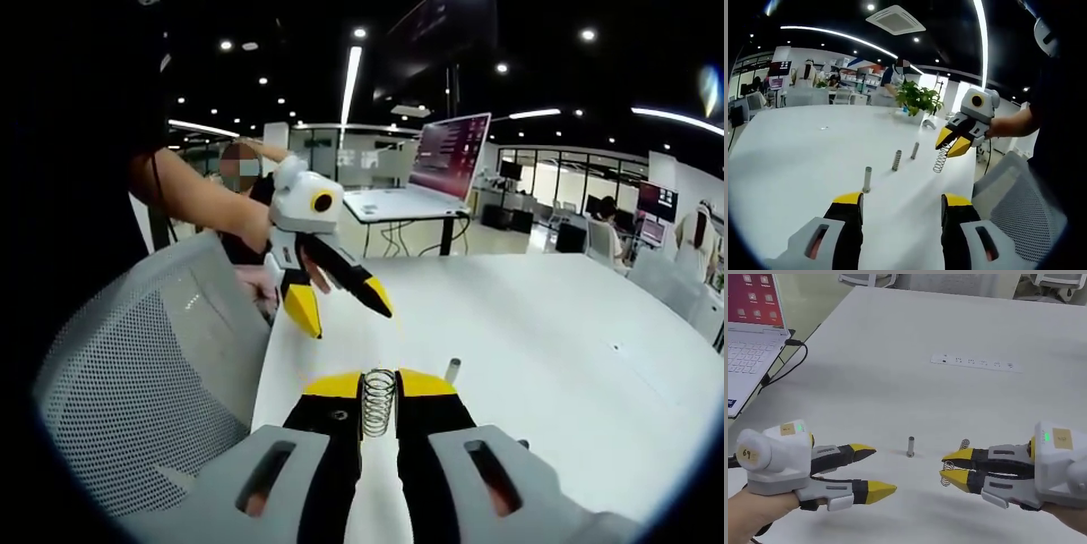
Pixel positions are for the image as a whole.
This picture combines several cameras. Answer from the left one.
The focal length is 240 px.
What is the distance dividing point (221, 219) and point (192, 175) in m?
0.09

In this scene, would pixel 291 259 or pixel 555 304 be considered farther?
pixel 555 304

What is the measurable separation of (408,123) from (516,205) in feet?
10.33

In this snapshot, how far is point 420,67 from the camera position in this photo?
9.036 ft

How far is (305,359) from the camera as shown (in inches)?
11.29

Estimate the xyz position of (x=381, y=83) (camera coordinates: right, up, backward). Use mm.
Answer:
(200, 3341, -3437)

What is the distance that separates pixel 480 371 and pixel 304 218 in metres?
0.28

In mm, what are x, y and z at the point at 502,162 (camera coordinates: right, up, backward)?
(2623, 2080, -3939)

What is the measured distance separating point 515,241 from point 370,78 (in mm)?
3873

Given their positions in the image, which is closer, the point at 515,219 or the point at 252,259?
the point at 252,259

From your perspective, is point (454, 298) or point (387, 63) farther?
point (387, 63)

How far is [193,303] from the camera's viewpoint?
8.19 inches

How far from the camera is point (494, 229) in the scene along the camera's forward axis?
4.49m

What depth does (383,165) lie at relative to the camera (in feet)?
17.14

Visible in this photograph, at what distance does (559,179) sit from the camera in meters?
4.11

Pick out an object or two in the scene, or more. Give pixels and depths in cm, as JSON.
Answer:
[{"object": "spring", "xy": [379, 401], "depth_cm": 10.8}]

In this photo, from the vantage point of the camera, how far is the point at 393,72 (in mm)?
3034

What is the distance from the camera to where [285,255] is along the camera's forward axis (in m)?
0.23
